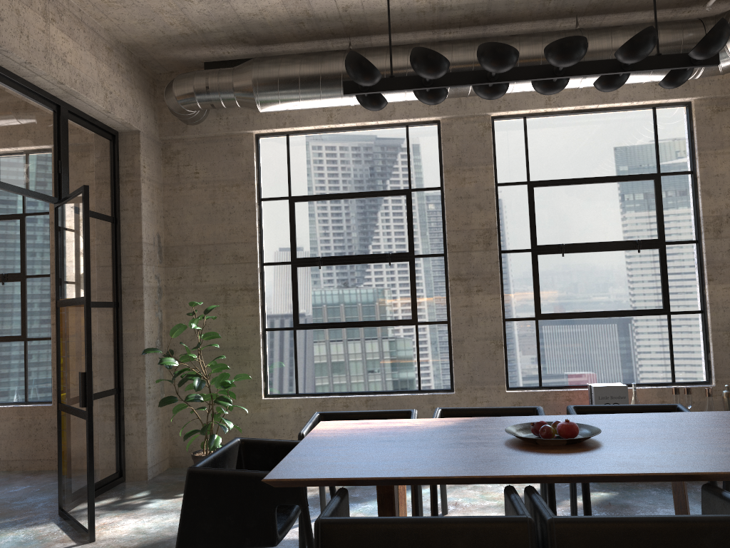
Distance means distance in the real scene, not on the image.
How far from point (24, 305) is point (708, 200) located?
6536 millimetres

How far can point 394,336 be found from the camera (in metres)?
5.89

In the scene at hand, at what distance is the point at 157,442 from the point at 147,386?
0.56 m

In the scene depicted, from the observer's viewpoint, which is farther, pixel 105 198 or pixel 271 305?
pixel 271 305

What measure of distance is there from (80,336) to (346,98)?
2.82m

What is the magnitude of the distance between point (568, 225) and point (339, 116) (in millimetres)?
2337

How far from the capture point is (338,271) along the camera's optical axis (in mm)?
5979

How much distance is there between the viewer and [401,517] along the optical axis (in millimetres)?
2022

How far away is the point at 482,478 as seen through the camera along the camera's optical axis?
2.40 metres

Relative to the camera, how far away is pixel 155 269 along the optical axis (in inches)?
232

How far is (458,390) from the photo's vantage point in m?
5.73

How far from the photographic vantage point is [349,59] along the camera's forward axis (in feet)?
9.65

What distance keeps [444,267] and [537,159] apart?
1.31 m

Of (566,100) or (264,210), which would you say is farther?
(264,210)

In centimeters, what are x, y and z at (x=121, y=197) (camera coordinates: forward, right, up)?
(572, -220, 69)

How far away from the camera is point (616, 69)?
120 inches

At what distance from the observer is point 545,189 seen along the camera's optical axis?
5809 millimetres

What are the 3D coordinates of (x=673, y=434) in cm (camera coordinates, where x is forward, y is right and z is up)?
(299, 146, -76)

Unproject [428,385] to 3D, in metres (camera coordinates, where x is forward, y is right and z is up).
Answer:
(5.83, 0.58, -1.03)

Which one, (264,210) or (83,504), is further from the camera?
(264,210)

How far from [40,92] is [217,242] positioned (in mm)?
2004
